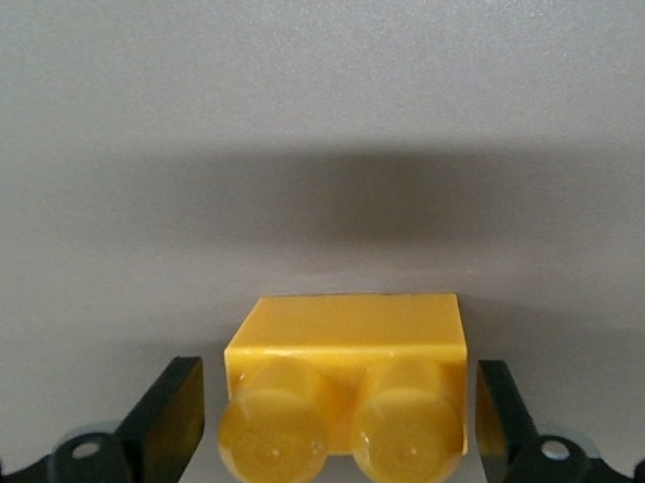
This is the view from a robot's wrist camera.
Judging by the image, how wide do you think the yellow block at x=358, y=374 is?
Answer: about 6 centimetres
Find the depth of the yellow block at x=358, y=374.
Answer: about 15 centimetres
